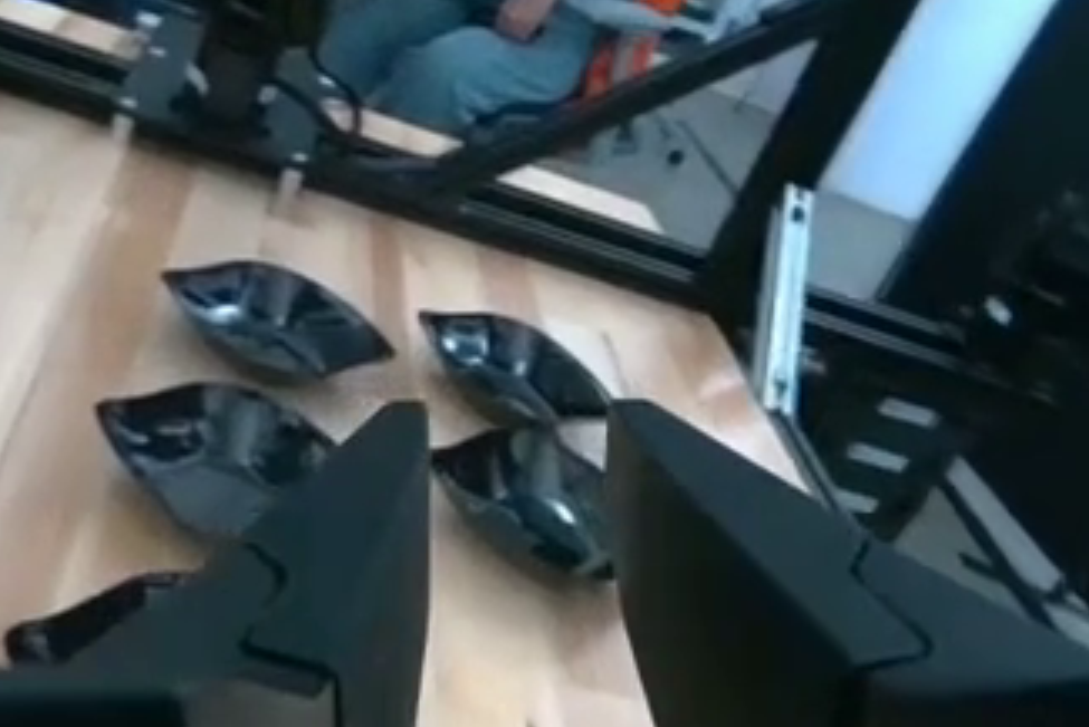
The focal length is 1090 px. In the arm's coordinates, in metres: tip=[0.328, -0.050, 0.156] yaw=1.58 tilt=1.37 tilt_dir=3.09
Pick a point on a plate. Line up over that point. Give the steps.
Plate: at (212, 443)
Where the gripper would land: below the picture
Gap right in the picture ≈ -0.030 m
Gap up in the picture ≈ 0.230 m
Picture right, in the arm's axes = (cos(yaw), sin(yaw)) = (cos(1.58), sin(1.58)) = (-0.009, 1.000)
Picture up, in the arm's axes = (-sin(yaw), cos(yaw)) = (-1.000, -0.009)
Move = gap right × picture right + gap up × picture up = -0.030 × (-0.009, 1.000) + 0.230 × (-1.000, -0.009) = (-0.230, -0.032) m
Goal = tip + move = (0.328, -0.050) + (-0.230, -0.032) = (0.098, -0.082) m
Length of the move = √((-0.230)² + (-0.032)²) = 0.232 m
Already lined up (within 0.02 m)? 0.232 ≥ 0.02, so no
